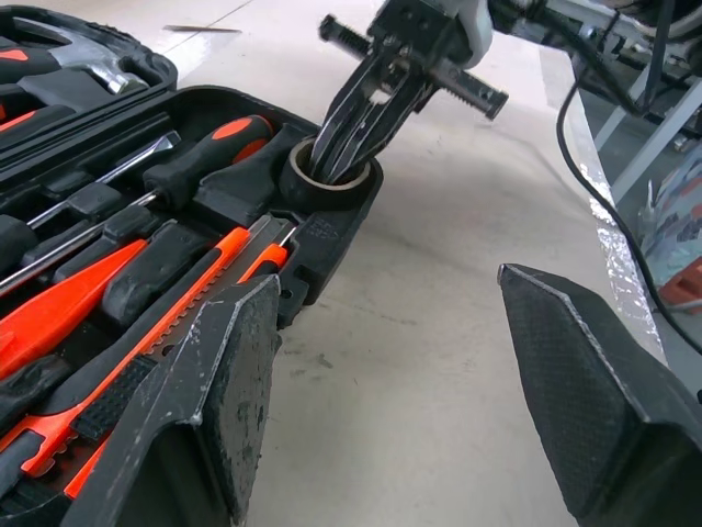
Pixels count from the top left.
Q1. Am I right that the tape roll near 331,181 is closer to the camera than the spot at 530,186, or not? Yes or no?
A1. yes

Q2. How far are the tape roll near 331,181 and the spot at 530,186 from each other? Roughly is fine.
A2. 17 cm

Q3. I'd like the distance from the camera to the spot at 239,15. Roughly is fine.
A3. 41 cm

